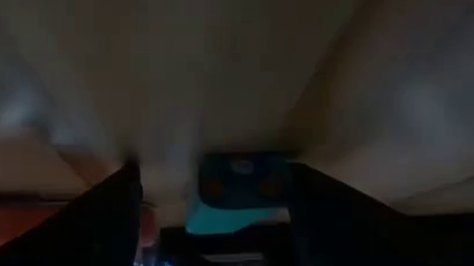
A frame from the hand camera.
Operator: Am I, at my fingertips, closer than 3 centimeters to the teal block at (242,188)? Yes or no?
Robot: yes
